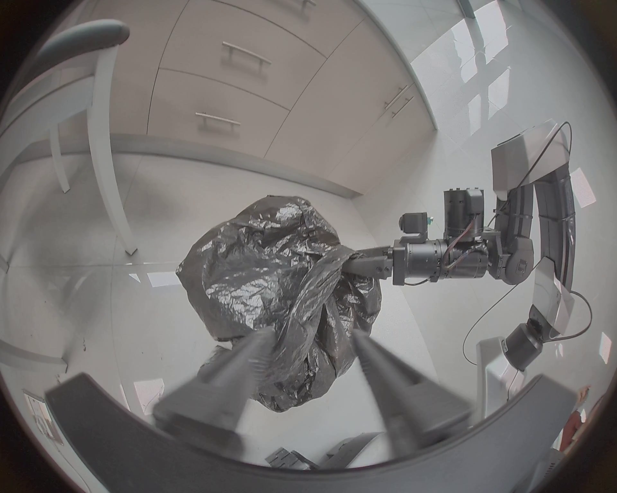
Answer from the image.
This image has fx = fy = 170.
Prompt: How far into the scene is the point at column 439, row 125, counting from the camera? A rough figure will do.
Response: 0.70 m

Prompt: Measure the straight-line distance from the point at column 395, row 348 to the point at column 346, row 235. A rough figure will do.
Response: 0.63 m

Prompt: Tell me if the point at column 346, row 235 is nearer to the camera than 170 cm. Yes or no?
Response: Yes

